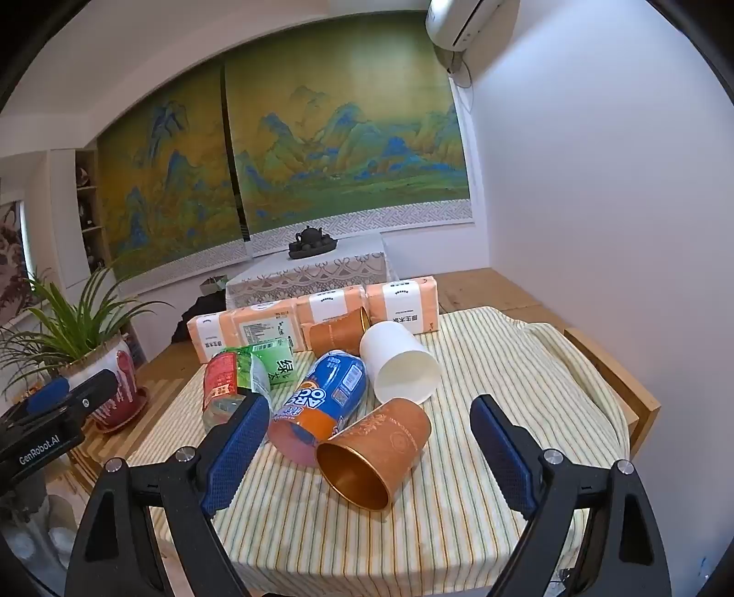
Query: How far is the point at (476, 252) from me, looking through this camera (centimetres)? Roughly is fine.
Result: 179 centimetres
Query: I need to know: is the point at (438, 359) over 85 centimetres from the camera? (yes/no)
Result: No
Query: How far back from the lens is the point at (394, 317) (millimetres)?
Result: 445 millimetres
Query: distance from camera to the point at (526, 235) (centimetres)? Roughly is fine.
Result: 123 centimetres
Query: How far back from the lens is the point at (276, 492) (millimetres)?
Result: 218 millimetres
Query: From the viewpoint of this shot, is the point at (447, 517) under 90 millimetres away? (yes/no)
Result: No
